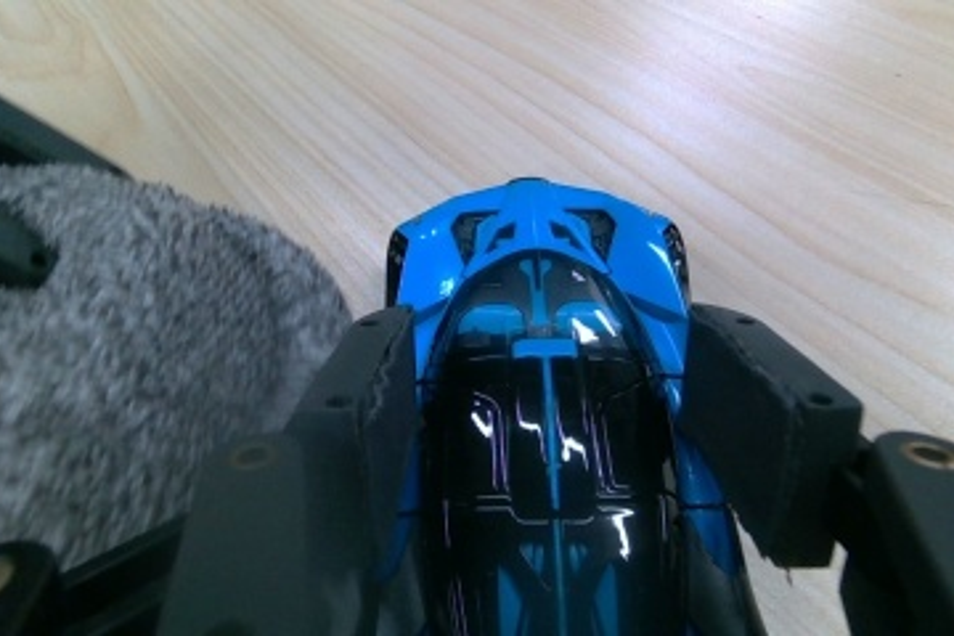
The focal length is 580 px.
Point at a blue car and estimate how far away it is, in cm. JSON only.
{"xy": [576, 536], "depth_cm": 7.5}
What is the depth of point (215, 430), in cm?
10.1
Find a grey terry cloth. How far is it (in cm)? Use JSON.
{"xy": [152, 359], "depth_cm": 9.4}
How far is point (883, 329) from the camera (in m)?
0.139
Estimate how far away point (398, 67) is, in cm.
20.7
